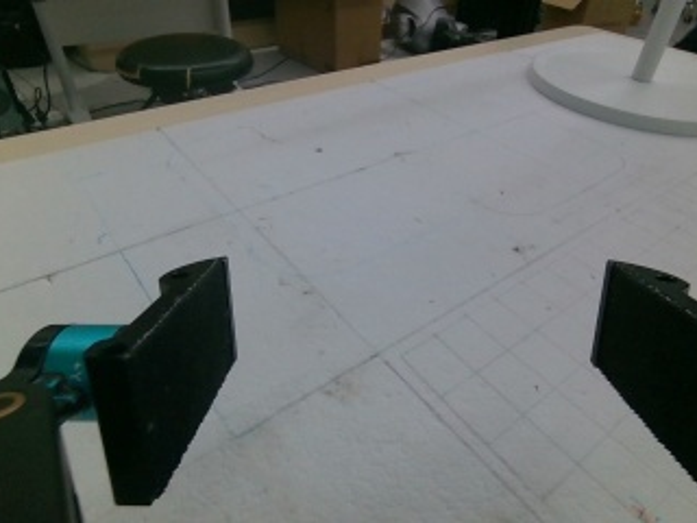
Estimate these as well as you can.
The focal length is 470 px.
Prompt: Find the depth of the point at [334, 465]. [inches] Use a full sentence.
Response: The distance between the lens and the point at [334, 465] is 6.1 inches.

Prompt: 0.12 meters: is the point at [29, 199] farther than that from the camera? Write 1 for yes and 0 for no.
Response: 1

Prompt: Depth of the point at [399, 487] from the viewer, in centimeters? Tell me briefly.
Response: The point at [399, 487] is at a depth of 15.1 centimeters.

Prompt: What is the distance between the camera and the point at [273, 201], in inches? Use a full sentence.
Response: The range from the camera to the point at [273, 201] is 10.9 inches.

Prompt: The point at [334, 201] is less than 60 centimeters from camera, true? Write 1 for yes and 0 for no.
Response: 1

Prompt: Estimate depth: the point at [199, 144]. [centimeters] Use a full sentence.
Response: The camera sees the point at [199, 144] at a depth of 33.0 centimeters.

